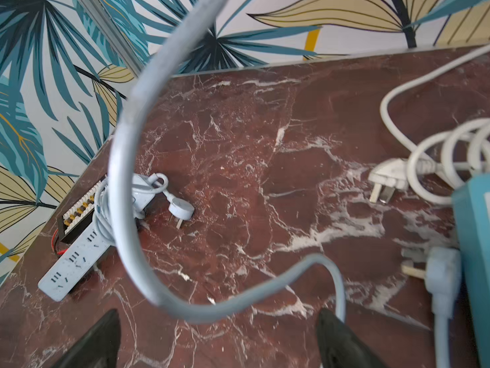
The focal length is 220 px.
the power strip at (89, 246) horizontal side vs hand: Left
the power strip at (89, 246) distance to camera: 14 inches
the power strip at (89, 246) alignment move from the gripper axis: Left: 8 inches, then down: 6 inches
